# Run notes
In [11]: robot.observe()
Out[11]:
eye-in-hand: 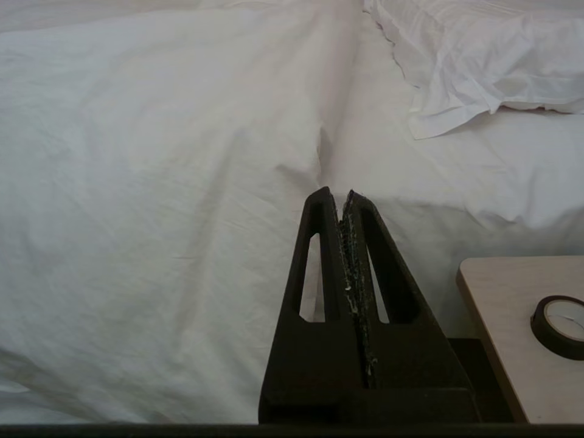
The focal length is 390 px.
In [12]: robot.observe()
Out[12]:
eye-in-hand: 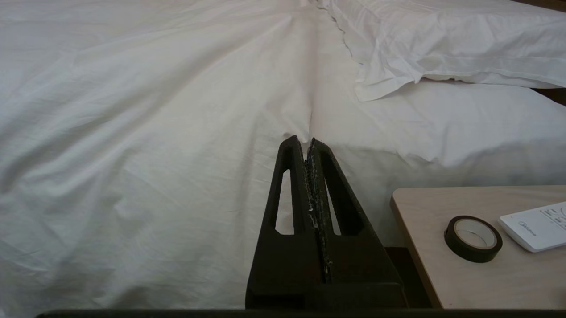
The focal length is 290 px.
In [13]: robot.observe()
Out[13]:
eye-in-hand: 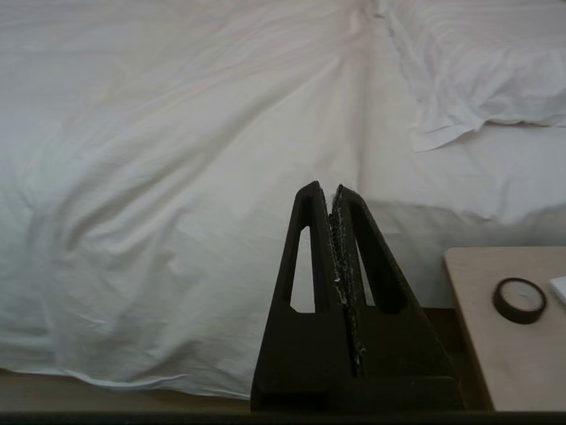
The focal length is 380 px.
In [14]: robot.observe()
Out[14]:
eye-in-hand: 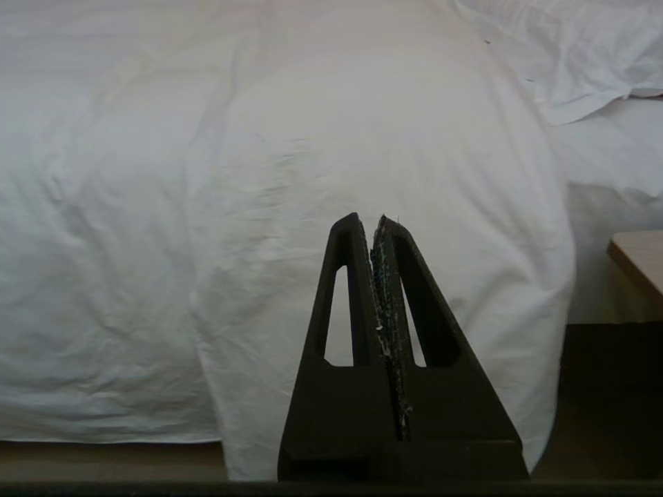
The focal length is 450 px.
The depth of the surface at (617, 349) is 69.1 centimeters.
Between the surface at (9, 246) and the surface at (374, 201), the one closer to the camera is the surface at (374, 201).
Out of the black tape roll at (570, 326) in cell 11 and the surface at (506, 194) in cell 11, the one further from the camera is the surface at (506, 194) in cell 11.
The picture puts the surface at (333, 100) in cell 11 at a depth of 41.7 centimeters.
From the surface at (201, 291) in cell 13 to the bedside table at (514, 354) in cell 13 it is 37.4 centimeters.
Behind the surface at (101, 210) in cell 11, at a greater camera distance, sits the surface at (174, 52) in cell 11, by 6.8 centimeters.
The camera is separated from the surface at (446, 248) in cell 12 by 33.2 centimeters.
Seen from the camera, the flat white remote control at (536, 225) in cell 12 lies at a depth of 34.1 centimeters.
